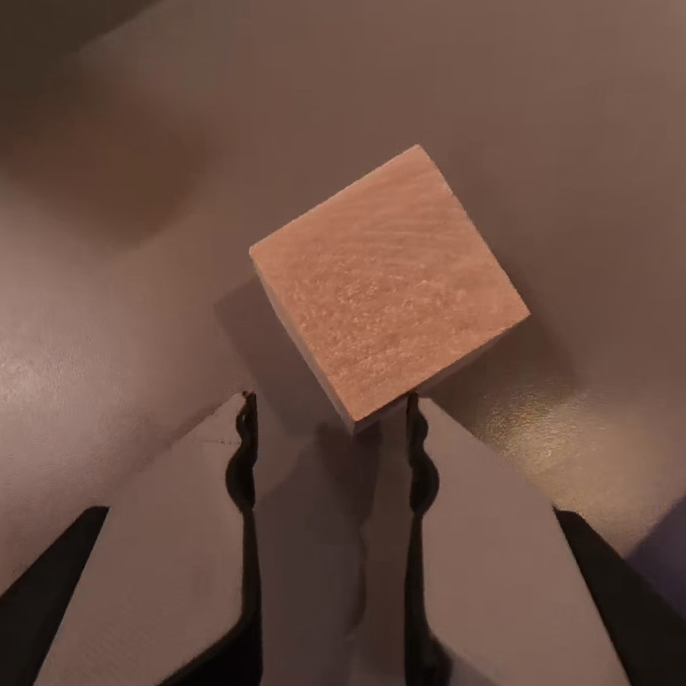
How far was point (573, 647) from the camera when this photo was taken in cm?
6.3

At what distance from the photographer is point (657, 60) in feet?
0.684

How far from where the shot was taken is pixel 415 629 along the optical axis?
6.8 centimetres

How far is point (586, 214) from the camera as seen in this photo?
0.643ft

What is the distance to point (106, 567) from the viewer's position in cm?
7.5

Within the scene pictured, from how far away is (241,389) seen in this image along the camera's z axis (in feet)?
0.595

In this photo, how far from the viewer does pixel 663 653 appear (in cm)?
6.3

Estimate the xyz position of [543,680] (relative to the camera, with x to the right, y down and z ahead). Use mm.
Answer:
(25, 42, 59)

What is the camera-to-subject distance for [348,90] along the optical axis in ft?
0.677

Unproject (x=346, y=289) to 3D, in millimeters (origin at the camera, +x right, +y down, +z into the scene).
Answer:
(1, -10, 136)

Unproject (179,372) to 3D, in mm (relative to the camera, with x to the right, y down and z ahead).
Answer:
(-56, 13, 183)

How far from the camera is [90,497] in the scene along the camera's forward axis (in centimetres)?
17.2
